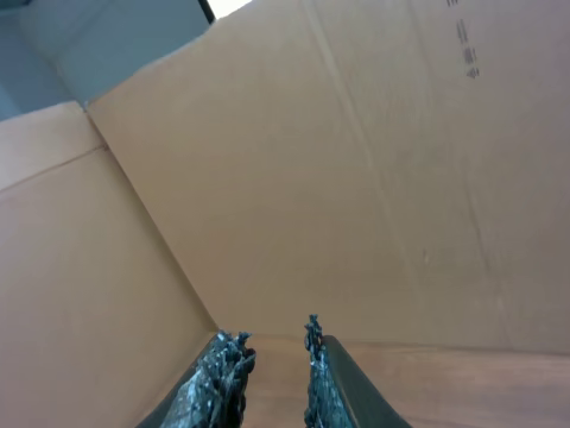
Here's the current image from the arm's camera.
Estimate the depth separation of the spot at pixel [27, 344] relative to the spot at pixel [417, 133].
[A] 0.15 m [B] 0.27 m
B
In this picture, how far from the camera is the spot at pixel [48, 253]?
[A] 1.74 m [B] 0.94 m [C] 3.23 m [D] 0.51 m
B
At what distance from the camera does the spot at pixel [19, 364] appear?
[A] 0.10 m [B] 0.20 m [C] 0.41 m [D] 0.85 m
D
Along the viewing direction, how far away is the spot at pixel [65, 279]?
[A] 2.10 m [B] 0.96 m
B
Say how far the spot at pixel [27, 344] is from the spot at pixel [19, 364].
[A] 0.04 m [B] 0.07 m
A
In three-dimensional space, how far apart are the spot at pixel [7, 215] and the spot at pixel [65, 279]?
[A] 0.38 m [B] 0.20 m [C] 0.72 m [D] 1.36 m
B
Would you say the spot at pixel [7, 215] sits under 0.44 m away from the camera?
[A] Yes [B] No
B
